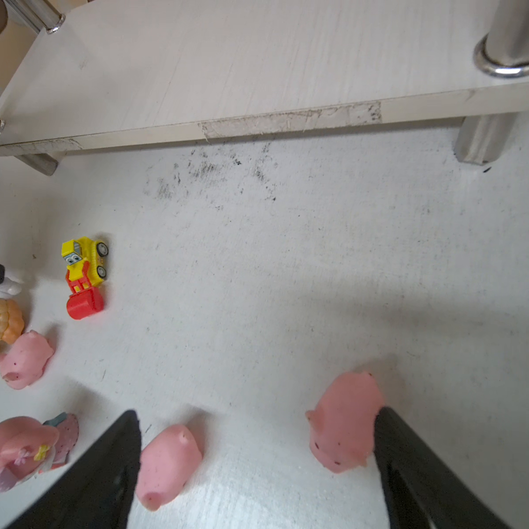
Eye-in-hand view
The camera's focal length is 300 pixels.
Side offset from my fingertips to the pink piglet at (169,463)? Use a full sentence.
For the fingers to line up with the pink piglet at (169,463), the hand should shift 5.0 centimeters to the left.
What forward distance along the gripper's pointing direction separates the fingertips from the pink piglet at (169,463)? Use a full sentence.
The forward offset of the pink piglet at (169,463) from the gripper's fingertips along the approach axis is 4.5 centimeters.
